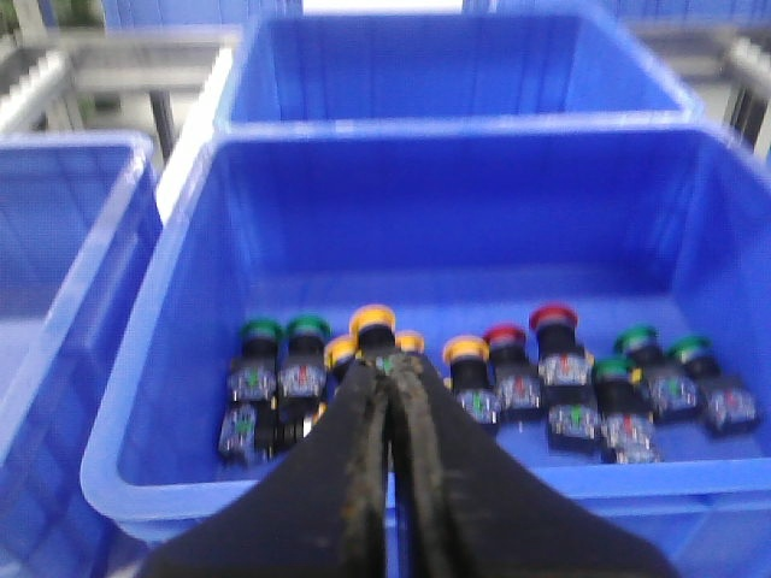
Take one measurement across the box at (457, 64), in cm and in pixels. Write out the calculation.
Actual span ≈ 42.6 cm
Edge pixels: (231, 72), (655, 58)
Span in pixels = sqrt((655 - 231)^2 + (72 - 58)^2) = 424 px
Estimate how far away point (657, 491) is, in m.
0.25
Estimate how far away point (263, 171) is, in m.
0.50
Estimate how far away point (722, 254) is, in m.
0.48
